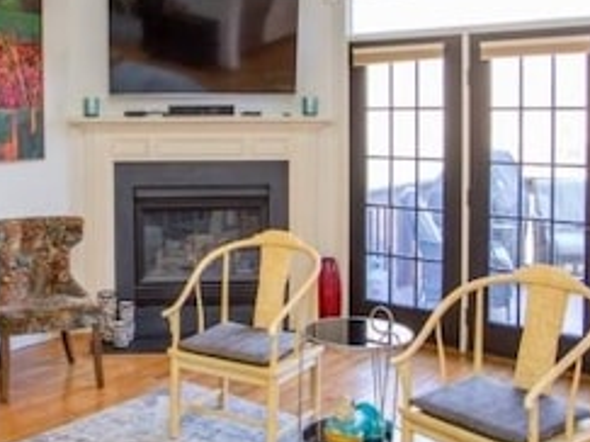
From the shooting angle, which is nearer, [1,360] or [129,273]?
[1,360]

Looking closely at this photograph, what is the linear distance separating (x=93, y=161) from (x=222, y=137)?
852mm

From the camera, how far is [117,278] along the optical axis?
17.8ft

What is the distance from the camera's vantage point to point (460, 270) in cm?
535

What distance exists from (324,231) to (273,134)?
0.76m

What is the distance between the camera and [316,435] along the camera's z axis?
385 cm

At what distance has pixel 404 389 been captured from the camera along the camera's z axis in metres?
3.22

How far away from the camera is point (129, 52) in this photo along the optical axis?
526 centimetres

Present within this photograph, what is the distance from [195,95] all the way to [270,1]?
788 millimetres

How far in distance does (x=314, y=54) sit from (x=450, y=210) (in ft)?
4.42

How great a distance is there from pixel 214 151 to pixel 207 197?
1.01 ft

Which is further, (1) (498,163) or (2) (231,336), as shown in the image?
(1) (498,163)

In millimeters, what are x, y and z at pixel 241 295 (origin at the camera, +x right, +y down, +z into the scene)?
(-363, 471, 5540)

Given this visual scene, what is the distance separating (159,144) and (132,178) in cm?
28

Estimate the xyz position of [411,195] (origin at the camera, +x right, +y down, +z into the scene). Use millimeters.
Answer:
(730, -178, 5515)

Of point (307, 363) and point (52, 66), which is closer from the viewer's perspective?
point (307, 363)

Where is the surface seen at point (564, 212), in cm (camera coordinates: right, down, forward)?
(151, -7, 499)

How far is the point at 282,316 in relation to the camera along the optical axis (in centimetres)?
365

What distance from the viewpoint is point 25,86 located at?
5.09 metres

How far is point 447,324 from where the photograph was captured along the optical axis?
17.9 feet

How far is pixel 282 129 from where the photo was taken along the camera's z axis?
216 inches
